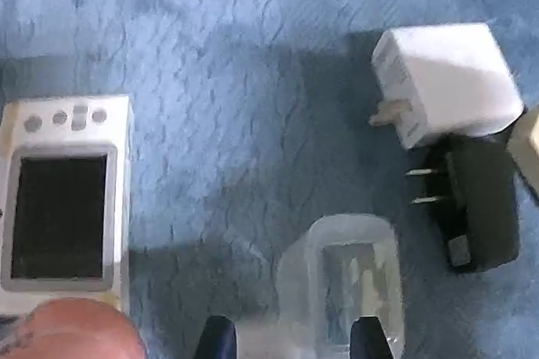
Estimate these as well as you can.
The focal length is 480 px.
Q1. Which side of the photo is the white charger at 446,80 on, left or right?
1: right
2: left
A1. 1: right

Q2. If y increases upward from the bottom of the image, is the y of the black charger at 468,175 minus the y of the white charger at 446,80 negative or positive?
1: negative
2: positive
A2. 1: negative

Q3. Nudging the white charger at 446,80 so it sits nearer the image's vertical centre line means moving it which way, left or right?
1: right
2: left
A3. 2: left

